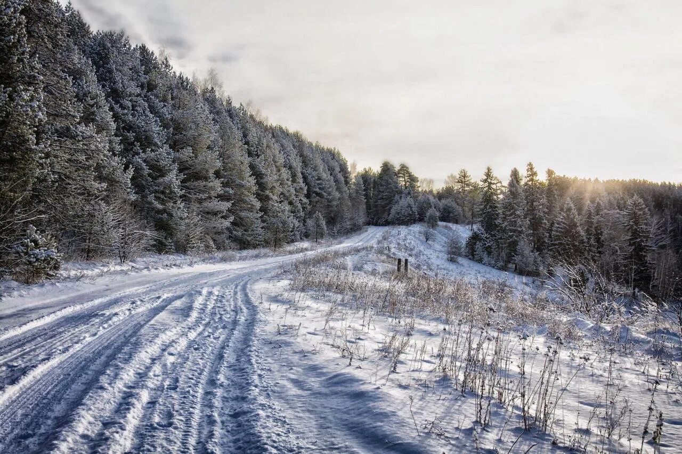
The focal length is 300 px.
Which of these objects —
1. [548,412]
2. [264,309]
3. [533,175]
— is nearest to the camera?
[548,412]

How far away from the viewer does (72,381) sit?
143 inches

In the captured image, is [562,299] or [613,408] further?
[562,299]

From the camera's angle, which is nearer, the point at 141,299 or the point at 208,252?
the point at 141,299

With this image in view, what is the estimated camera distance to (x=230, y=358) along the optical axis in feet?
14.6

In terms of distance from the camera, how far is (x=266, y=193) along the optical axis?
35.8 metres

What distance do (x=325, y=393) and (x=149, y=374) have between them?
2208mm

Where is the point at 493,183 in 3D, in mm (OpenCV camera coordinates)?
(23914, -6827, 47938)

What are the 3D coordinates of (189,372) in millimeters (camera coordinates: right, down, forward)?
(-1943, 1874, 3922)

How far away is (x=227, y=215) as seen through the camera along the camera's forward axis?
99.3 feet

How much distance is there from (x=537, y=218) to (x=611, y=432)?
47949 mm

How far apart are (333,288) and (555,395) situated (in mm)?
7764

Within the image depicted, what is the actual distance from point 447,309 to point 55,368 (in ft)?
25.7

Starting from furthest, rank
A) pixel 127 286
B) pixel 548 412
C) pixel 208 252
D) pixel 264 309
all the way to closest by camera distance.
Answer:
1. pixel 208 252
2. pixel 127 286
3. pixel 264 309
4. pixel 548 412

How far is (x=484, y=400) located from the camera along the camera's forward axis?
11.2 feet

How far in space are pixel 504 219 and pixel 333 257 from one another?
3067cm

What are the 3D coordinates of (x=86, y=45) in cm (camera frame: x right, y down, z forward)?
(-1800, -1285, 2153)

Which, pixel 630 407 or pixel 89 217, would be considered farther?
pixel 89 217

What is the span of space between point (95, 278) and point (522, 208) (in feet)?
147

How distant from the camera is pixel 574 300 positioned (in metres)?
9.26

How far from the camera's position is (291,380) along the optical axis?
3.81 meters

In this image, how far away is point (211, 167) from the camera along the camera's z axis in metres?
25.0

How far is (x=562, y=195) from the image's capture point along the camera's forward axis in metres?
66.0
